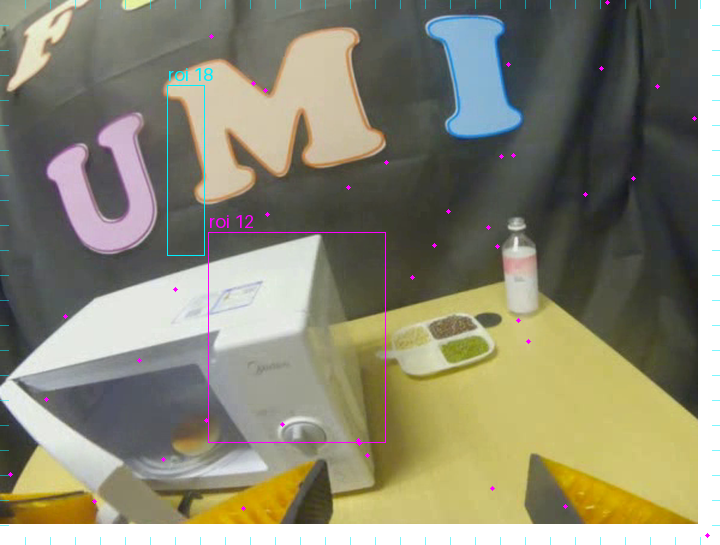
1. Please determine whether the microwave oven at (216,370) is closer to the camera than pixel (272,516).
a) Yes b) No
b)
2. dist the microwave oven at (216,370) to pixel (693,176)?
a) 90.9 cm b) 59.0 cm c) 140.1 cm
a)
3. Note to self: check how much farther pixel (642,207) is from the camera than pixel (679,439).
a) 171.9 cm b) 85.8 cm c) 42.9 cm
c)
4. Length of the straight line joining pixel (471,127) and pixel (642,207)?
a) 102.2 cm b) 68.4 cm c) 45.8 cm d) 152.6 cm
c)
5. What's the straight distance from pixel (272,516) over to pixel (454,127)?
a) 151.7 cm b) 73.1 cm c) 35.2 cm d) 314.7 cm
b)
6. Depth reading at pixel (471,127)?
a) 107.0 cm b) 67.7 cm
b)
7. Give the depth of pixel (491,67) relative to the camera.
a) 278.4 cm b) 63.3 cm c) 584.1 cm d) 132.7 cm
b)
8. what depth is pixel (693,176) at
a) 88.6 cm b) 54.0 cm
b)
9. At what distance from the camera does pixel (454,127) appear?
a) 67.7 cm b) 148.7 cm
a)
